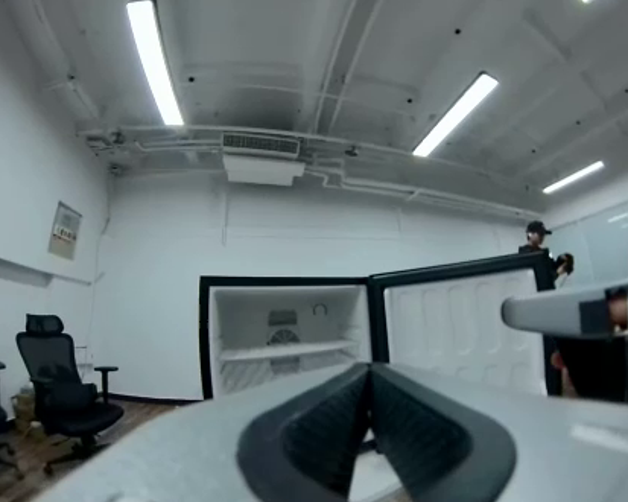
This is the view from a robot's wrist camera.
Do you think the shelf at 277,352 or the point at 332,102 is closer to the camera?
shelf at 277,352
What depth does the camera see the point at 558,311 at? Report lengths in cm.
8.6
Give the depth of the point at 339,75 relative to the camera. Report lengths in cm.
204.2
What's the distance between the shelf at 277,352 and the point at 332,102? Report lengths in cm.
266.4
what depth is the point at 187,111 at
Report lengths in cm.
245.9
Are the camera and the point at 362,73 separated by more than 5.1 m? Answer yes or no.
no
